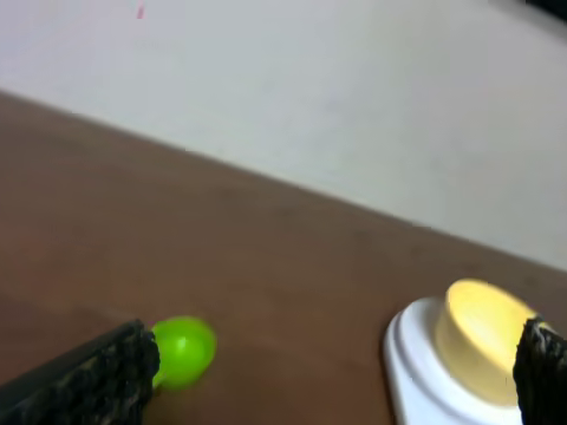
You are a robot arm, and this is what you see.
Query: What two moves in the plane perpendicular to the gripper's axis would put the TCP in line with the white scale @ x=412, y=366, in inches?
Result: Aligning the claw with the white scale @ x=412, y=366 in the end effector's frame takes 2.5 inches to the right and 7.6 inches down.
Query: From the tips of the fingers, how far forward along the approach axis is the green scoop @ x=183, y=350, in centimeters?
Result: Something like 13.9 centimeters.
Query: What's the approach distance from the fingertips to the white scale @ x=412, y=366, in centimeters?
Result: Around 16.9 centimeters forward.
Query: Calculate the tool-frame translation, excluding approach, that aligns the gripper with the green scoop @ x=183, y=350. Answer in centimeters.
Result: Shift 11.5 centimeters to the left and 14.4 centimeters down.
